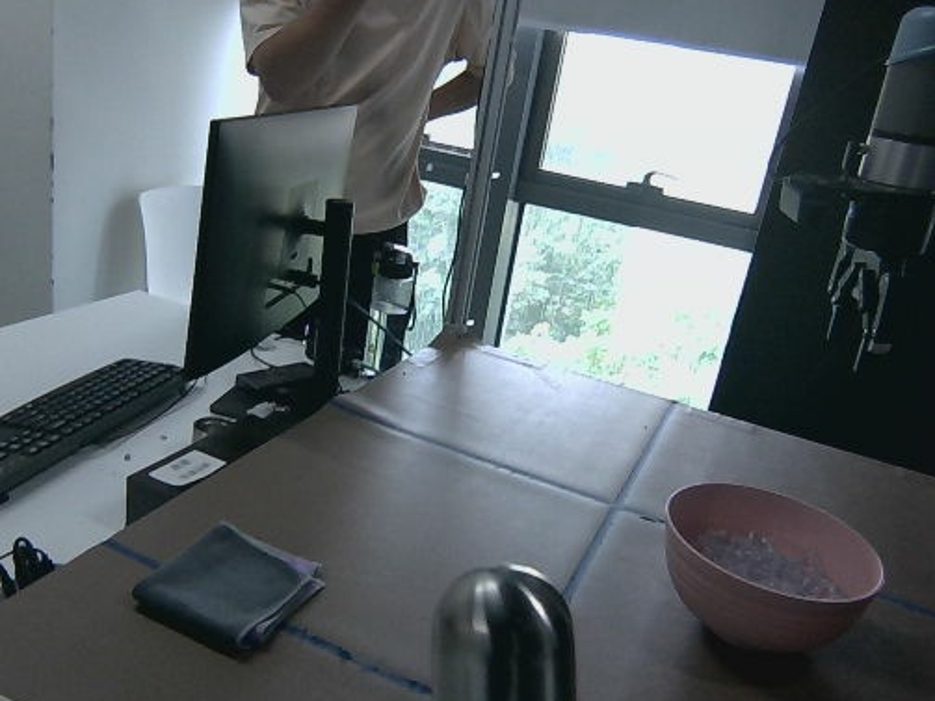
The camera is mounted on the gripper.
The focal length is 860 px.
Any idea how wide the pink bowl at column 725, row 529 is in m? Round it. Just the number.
0.19
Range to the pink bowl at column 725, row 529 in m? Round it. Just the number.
0.90
